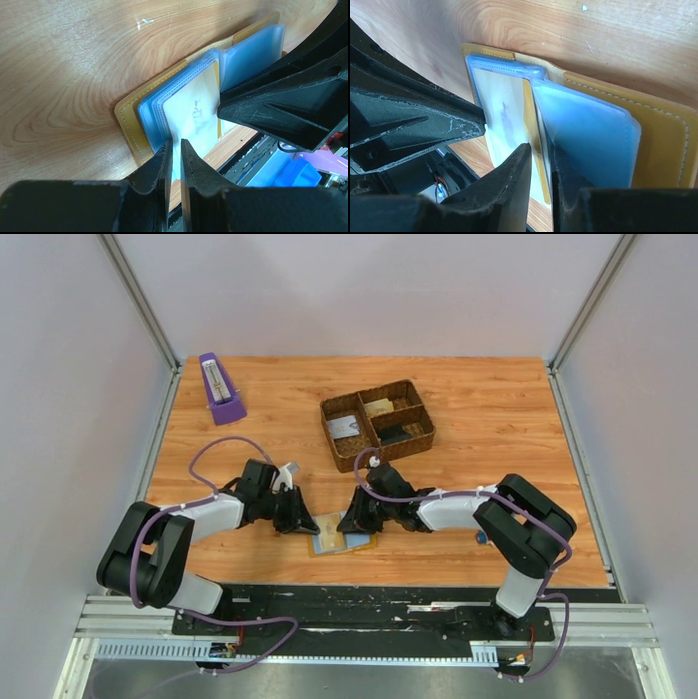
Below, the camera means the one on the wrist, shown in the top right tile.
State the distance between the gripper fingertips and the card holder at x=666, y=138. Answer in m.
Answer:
0.074 meters
